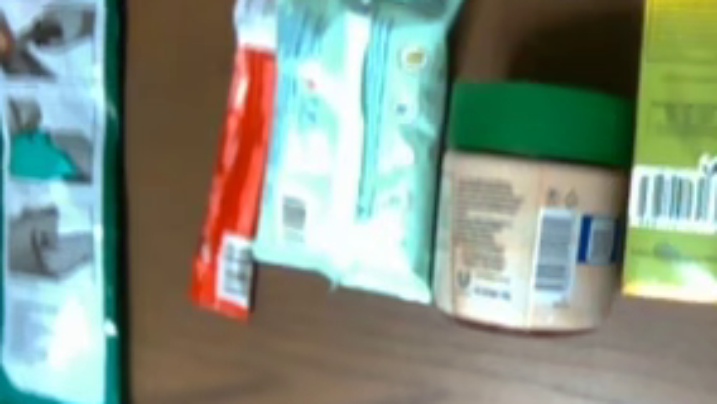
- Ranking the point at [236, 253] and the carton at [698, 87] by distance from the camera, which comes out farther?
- The point at [236, 253].
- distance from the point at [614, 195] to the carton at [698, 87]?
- Approx. 46 mm.
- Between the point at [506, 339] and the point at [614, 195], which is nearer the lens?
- The point at [614, 195].
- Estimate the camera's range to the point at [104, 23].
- Approx. 412 mm.
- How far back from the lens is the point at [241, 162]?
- Approx. 382 mm.
